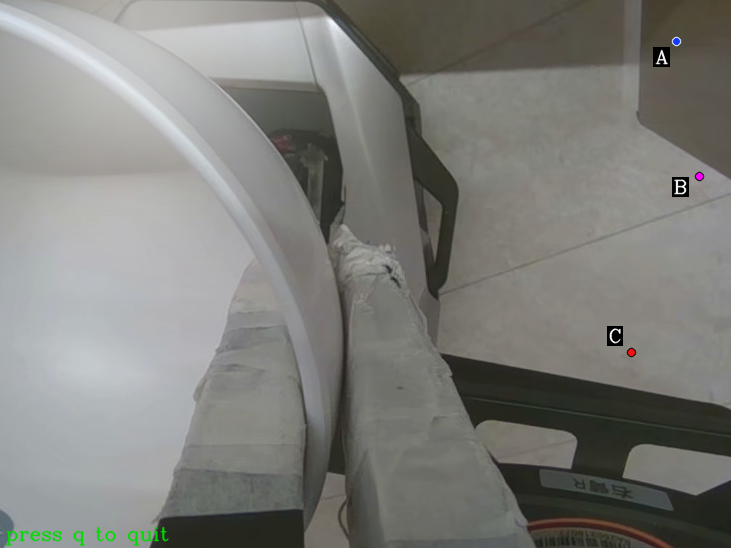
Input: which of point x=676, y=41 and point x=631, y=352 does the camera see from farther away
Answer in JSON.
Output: {"result": "point x=631, y=352"}
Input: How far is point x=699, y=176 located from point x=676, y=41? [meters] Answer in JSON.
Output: {"result_m": 0.305}
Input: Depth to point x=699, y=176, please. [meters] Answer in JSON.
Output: {"result_m": 1.026}
